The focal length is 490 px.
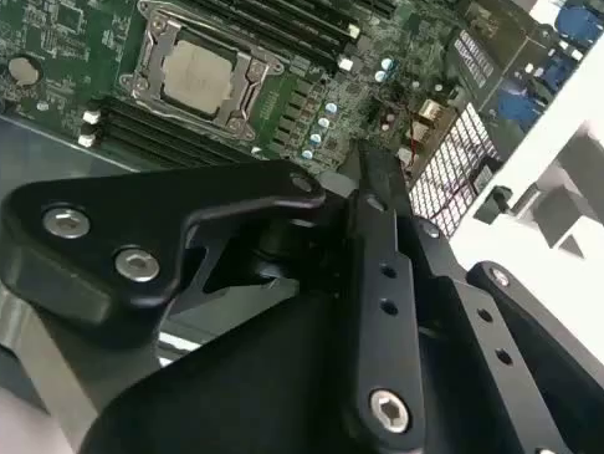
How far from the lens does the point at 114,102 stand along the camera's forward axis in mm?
361

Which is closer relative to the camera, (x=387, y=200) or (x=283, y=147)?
(x=387, y=200)

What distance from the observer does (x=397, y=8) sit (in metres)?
0.304

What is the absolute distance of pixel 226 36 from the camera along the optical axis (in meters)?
0.324

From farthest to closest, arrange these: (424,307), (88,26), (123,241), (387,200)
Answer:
1. (88,26)
2. (387,200)
3. (424,307)
4. (123,241)

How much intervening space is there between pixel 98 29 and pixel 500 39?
0.259 m

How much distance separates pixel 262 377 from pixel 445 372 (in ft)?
0.112

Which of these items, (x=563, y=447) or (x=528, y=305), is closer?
(x=563, y=447)

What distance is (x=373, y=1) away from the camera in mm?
302

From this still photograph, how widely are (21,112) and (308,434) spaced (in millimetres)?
388

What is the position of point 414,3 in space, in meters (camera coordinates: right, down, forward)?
(0.072, -0.143, 0.301)

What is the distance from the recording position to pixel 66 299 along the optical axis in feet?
0.239

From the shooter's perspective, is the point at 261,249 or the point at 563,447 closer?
the point at 563,447

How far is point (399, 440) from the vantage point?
63 mm

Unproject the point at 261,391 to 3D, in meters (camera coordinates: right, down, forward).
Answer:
(-0.006, 0.023, 0.071)

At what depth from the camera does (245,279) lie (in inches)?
4.45

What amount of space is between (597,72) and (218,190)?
0.500 ft

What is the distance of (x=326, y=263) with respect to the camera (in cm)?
11.5

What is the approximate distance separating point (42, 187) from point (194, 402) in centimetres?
4.1

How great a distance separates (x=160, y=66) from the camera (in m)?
0.337

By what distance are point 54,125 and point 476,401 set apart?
382mm

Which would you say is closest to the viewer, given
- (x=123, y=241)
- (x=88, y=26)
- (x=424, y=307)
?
(x=123, y=241)

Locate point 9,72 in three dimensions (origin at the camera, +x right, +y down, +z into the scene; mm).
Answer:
(-208, -110, 356)
